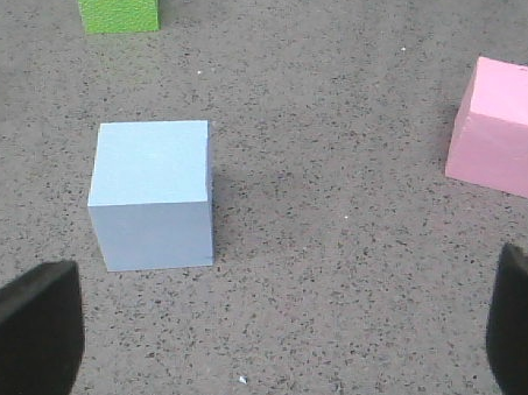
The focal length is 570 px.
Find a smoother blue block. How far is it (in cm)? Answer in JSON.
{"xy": [150, 188], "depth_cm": 29.3}
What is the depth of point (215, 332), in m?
0.306
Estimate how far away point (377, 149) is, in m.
0.405
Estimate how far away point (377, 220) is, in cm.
36.2
